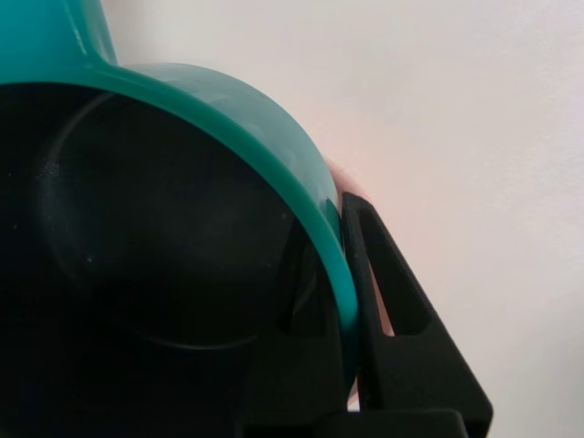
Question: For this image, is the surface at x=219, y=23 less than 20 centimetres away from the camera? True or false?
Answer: false

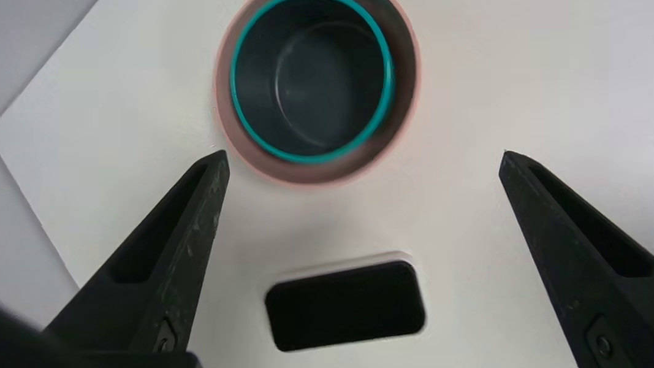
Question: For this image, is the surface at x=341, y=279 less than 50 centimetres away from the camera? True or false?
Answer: true

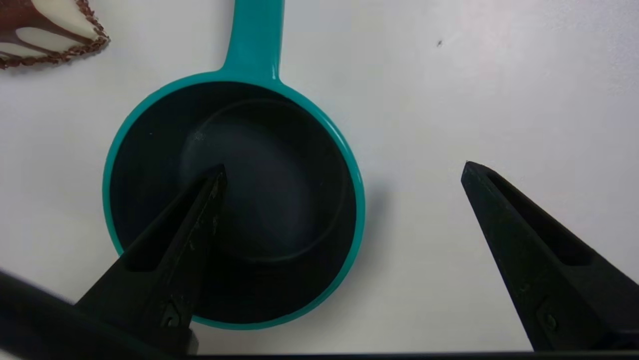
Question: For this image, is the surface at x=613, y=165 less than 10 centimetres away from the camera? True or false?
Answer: false

